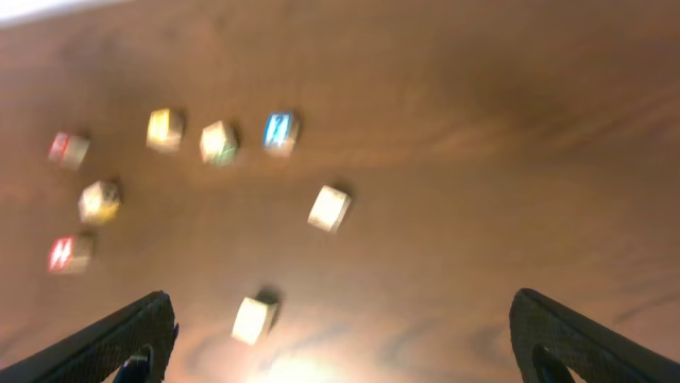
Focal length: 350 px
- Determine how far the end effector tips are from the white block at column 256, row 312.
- About 0.306 meters straight-line.
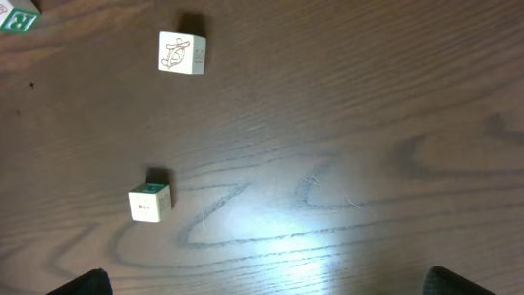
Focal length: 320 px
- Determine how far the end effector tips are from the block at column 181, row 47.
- About 0.221 meters straight-line.
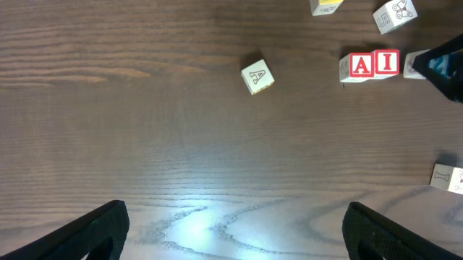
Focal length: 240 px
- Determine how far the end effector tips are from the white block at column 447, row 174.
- About 0.328 meters straight-line.
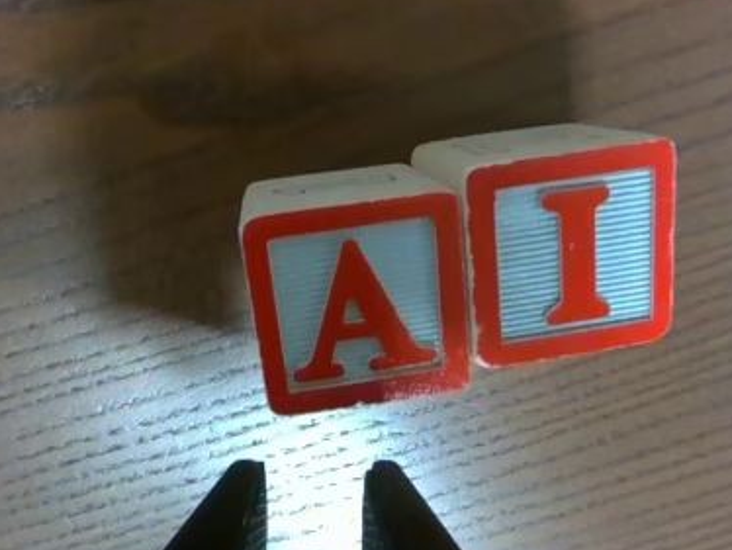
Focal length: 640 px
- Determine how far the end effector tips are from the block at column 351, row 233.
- About 0.040 meters straight-line.
